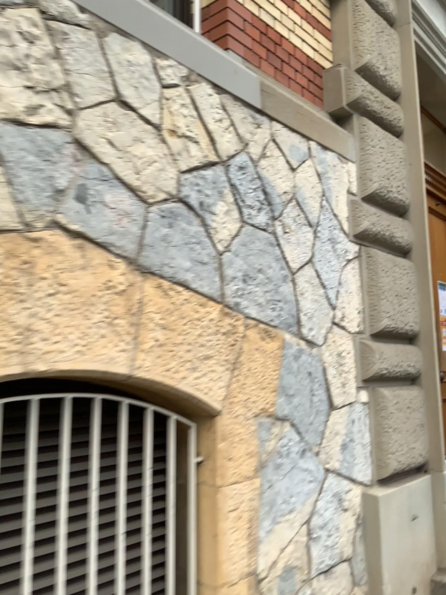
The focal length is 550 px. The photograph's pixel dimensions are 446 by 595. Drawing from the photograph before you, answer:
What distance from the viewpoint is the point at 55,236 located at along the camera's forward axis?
1634mm

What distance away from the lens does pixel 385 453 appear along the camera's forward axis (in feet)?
9.58

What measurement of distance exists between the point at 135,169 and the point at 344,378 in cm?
156

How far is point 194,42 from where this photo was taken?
7.39ft

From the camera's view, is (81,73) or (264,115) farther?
(264,115)

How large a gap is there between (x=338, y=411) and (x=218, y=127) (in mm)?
1495

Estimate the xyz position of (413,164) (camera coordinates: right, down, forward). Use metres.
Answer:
(1.19, -0.83, 3.40)

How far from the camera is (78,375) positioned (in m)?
1.70

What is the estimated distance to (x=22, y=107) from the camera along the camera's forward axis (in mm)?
1579

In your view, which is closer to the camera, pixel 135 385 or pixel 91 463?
pixel 91 463

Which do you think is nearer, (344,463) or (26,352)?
(26,352)

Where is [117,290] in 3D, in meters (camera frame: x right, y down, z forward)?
(-0.34, -0.02, 1.78)

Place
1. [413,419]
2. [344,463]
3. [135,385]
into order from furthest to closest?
[413,419] → [344,463] → [135,385]

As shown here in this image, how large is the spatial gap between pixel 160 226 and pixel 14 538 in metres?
1.11

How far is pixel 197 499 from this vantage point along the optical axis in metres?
2.06

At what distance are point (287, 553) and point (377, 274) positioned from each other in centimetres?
152

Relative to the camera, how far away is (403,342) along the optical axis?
124 inches

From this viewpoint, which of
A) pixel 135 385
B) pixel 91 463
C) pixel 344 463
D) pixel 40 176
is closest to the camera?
pixel 40 176

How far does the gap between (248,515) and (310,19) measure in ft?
8.87

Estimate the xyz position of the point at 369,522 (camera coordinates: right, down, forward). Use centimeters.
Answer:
(73, 112, 278)

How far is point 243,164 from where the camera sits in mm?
2362

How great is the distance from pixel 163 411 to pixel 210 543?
0.49 m

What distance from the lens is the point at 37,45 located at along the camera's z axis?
64.0 inches
